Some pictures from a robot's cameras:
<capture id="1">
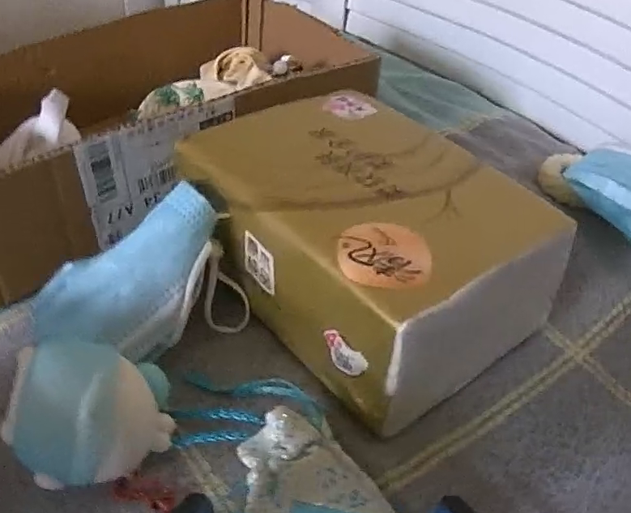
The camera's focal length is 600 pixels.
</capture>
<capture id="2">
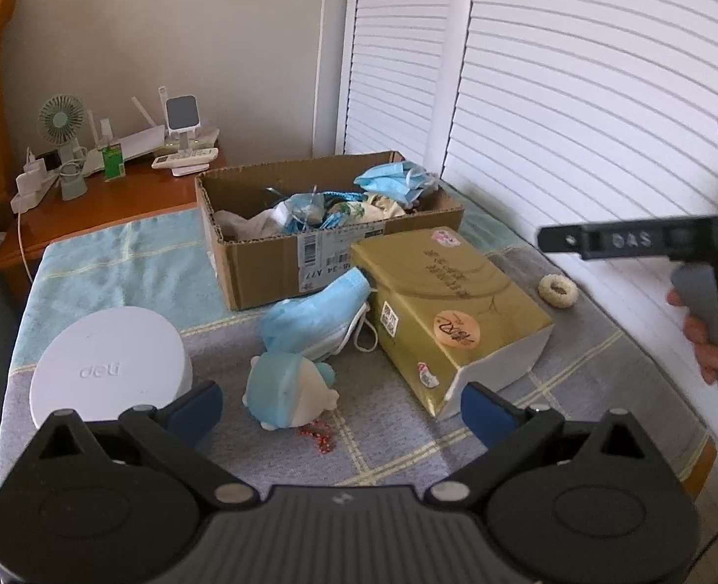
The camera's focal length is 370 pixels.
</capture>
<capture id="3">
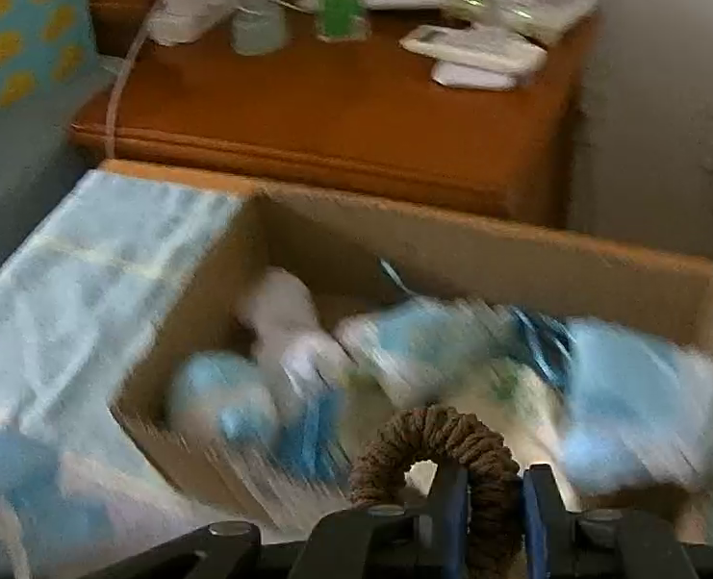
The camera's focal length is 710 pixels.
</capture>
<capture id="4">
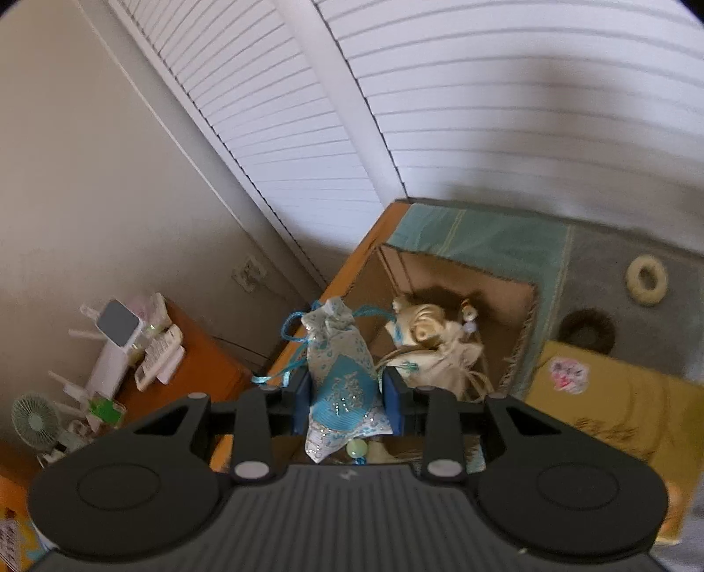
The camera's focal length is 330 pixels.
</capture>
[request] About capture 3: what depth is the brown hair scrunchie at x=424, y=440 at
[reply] Depth: 13.4cm.
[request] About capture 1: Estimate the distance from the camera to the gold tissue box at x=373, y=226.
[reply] About 19.4cm.
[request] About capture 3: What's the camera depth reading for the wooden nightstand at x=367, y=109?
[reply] Roughly 64.1cm from the viewpoint.
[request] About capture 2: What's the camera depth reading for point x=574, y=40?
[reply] It's 28.6cm away.
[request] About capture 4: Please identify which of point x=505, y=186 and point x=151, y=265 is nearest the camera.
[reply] point x=505, y=186
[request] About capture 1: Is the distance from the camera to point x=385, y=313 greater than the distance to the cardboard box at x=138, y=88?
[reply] no
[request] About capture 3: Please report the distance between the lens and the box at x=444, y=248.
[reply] Roughly 32.7cm from the viewpoint.
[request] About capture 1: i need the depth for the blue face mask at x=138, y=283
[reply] Depth: 20.6cm.
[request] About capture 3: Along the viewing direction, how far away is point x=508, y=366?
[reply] The camera is 30.6cm from point x=508, y=366.
